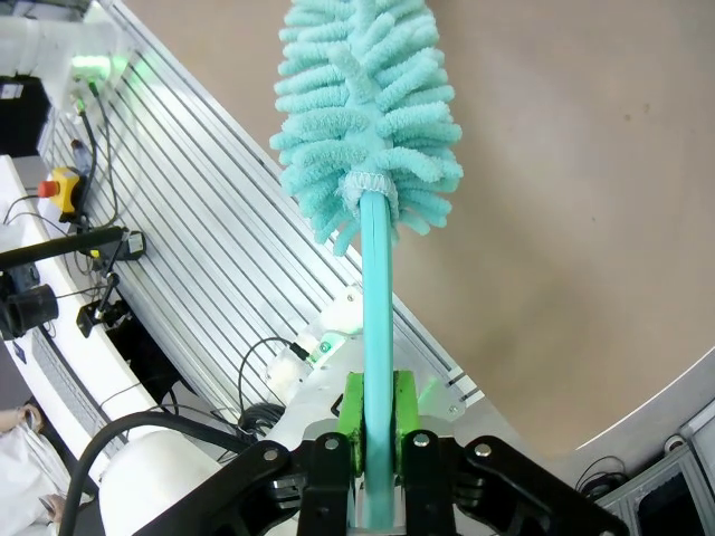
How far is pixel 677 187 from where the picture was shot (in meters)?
0.262

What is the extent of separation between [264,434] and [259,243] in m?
0.341

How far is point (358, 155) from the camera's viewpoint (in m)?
0.129

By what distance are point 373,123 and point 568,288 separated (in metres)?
0.269

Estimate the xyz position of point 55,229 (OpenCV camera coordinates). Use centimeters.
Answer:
(-69.3, -11.0, 74.2)

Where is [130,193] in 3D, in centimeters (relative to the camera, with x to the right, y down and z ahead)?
(-42.4, -15.6, 66.4)

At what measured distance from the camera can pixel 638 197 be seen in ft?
0.913

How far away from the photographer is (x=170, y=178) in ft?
2.032

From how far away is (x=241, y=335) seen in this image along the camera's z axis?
642 mm

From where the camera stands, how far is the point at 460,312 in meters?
0.362

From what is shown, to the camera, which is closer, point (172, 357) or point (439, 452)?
point (439, 452)

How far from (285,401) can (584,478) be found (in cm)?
126.0

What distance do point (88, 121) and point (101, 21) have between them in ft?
0.711

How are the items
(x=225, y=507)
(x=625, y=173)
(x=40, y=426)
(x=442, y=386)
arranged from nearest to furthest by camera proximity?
1. (x=225, y=507)
2. (x=625, y=173)
3. (x=442, y=386)
4. (x=40, y=426)

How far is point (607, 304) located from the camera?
1.020 ft

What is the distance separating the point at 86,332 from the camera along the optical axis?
2.157 feet

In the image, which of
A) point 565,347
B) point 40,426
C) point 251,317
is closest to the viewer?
point 565,347

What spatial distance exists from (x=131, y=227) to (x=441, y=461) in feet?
2.480

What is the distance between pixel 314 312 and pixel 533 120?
39.5cm

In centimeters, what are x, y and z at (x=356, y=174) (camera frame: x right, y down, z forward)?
(0.0, -3.3, 12.7)

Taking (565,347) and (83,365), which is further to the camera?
(83,365)

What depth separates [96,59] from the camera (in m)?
0.562

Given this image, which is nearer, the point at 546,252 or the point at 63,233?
the point at 546,252
